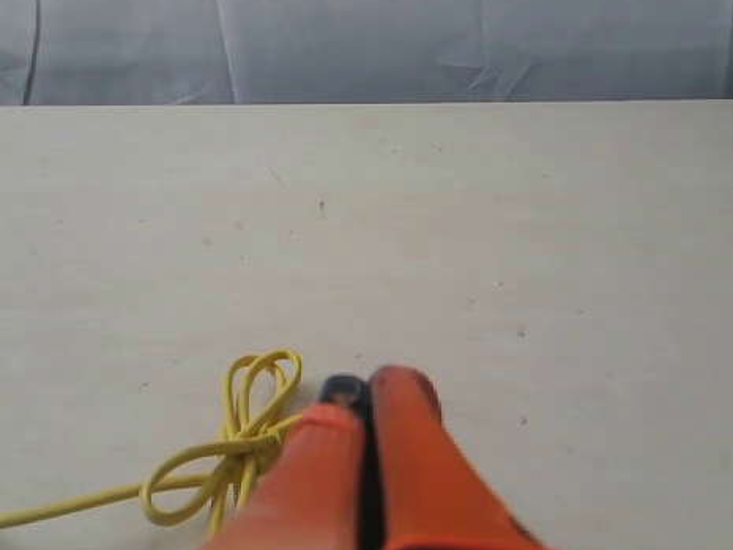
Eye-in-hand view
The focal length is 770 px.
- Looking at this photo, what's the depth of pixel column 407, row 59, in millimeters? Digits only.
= 734
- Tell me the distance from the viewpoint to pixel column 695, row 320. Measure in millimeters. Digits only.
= 424
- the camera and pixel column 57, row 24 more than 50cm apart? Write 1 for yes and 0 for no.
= 1
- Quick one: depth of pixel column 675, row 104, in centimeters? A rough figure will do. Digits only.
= 65
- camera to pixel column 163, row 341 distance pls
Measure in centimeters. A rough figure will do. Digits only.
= 43
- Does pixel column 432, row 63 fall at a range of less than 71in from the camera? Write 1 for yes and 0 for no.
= 1
